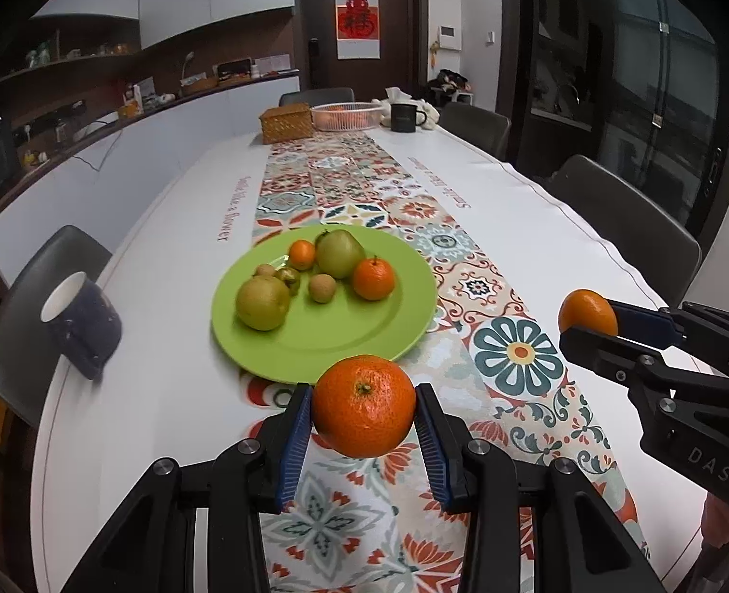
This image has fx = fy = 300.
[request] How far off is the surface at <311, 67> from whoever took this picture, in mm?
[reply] 1768 mm
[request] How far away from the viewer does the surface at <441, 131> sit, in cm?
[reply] 89.2 cm
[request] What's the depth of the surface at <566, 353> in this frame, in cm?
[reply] 11.9 cm
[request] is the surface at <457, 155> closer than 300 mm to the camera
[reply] nope
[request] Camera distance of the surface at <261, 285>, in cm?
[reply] 23.9 cm
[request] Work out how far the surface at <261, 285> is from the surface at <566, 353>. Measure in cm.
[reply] 22.3 cm
